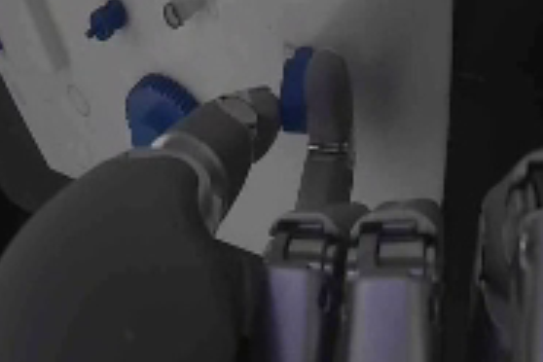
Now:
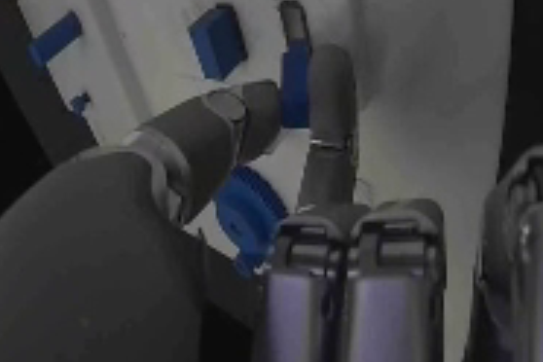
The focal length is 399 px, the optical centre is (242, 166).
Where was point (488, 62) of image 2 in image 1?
out of view
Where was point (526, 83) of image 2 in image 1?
out of view
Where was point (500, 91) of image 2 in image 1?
out of view
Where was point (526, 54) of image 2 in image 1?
out of view
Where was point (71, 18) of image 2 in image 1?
out of view
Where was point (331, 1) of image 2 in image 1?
out of view
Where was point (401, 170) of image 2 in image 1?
[334, 10]
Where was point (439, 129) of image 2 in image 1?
out of view
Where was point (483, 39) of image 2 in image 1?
out of view
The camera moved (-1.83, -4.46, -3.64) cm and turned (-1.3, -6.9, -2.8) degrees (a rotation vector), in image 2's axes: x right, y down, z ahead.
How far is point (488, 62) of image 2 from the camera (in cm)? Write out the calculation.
In image 1: out of view, so can't triangulate
Estimated depth ≈ 11.0 cm
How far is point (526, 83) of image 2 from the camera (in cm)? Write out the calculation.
In image 1: out of view, so can't triangulate
Estimated depth ≈ 10.8 cm
